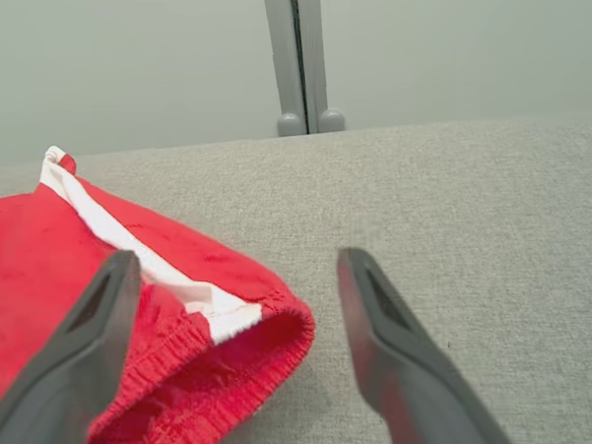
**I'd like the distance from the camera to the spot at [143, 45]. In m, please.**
0.768

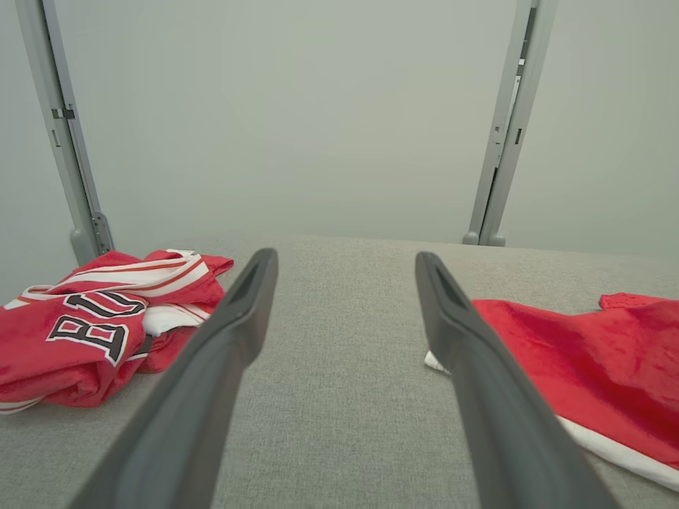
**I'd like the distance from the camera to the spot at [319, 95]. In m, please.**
0.749

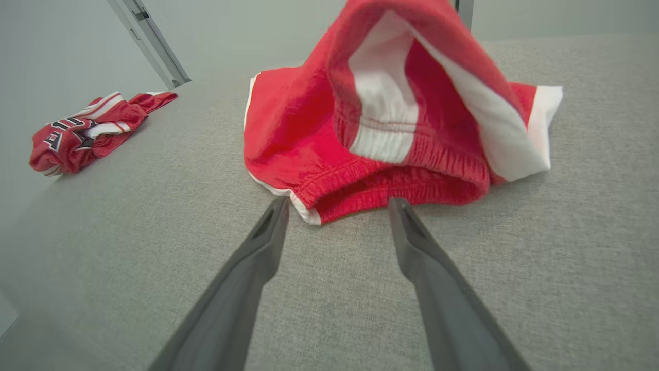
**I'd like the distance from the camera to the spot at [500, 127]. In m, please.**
0.115

